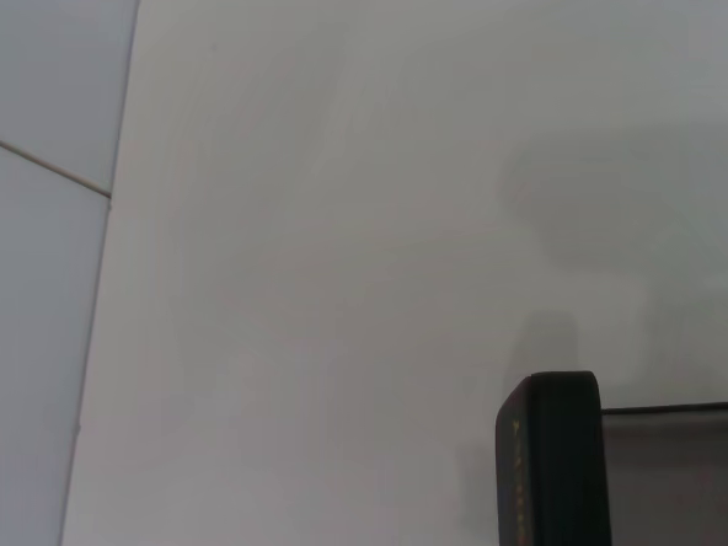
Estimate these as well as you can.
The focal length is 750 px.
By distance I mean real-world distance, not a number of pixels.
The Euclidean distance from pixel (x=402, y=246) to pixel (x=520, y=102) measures 80 mm.
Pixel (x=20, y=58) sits 415 mm from the camera.
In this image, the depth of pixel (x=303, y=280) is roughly 361 mm.
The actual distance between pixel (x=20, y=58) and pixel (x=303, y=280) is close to 206 mm.
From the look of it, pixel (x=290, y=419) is 337 mm from the camera.
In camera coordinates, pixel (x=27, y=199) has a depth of 401 mm.
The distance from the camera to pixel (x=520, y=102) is 324 mm.
